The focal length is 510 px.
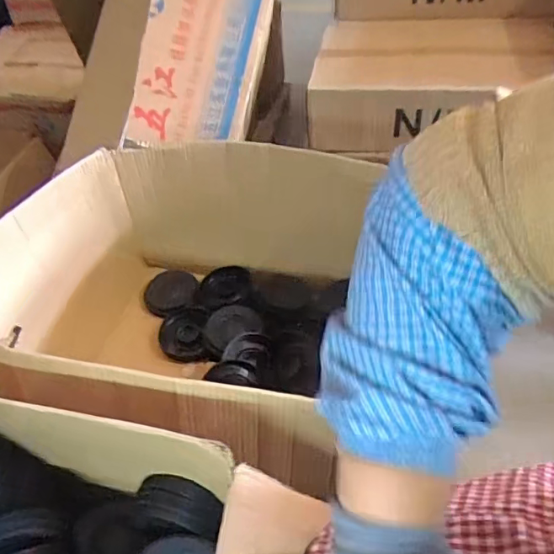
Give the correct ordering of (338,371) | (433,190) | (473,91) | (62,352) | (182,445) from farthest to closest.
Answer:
(473,91) → (62,352) → (182,445) → (338,371) → (433,190)

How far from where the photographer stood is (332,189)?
1046 mm

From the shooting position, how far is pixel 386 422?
27.8cm

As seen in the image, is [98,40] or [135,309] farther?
[98,40]

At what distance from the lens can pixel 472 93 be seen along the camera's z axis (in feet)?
4.19

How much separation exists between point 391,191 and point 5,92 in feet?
6.48

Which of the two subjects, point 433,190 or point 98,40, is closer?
point 433,190

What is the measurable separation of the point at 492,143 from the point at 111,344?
34.83 inches

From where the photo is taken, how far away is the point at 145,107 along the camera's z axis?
1.14 m

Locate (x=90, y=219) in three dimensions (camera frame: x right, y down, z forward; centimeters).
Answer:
(-38.3, -11.8, 105.2)

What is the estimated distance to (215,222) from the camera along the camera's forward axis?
3.770 feet

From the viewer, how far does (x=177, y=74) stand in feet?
3.87

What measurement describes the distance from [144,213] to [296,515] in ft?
2.42

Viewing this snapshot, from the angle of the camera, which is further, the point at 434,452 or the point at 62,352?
the point at 62,352

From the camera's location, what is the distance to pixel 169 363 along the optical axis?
102.8cm

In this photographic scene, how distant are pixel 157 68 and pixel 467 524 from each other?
3.514 ft

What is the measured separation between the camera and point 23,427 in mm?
642

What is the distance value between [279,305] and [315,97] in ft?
1.88

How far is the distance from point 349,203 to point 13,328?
689mm

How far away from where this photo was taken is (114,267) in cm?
107.2

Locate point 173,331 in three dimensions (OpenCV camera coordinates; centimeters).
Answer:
(-21.8, 11.5, 108.1)

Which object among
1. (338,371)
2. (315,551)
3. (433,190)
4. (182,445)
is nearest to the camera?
(433,190)

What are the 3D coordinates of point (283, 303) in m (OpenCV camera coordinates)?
(0.013, 0.055, 1.070)
